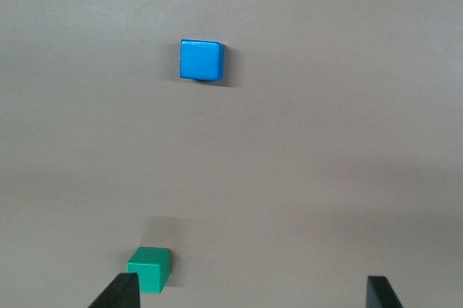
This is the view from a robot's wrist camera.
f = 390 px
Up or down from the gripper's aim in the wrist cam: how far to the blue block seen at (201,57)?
Up 13.2 centimeters.
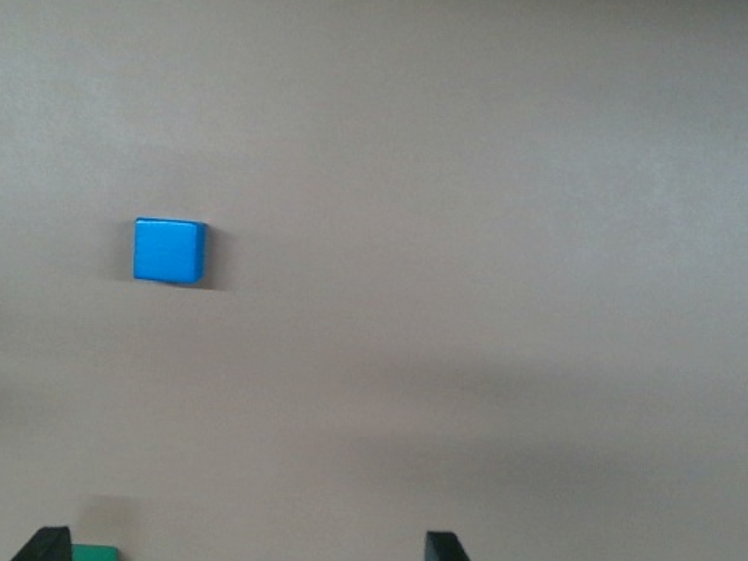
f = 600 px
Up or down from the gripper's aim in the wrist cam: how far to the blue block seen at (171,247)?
Up 8.7 centimeters.
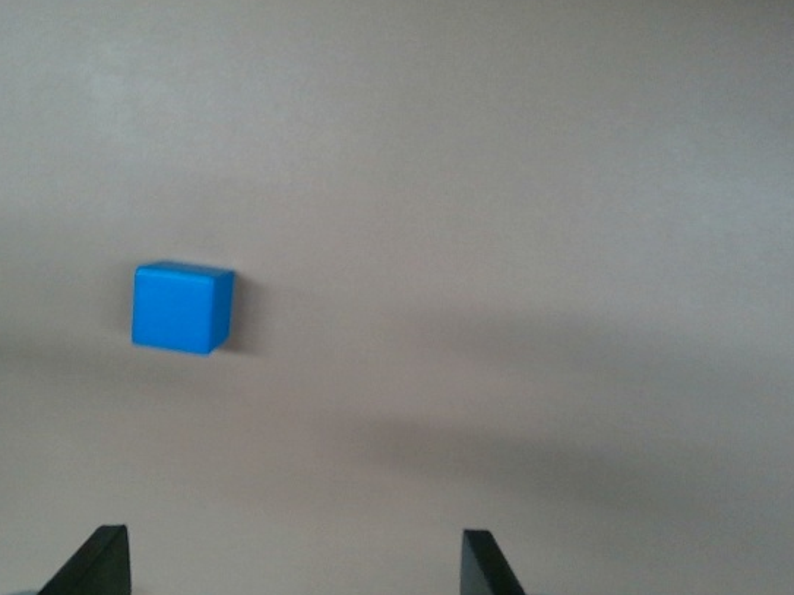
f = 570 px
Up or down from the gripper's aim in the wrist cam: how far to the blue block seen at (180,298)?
Up 6.1 centimeters.
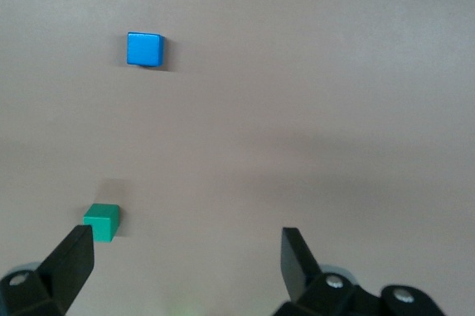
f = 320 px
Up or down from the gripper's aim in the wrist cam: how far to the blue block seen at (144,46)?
Up 13.2 centimeters.
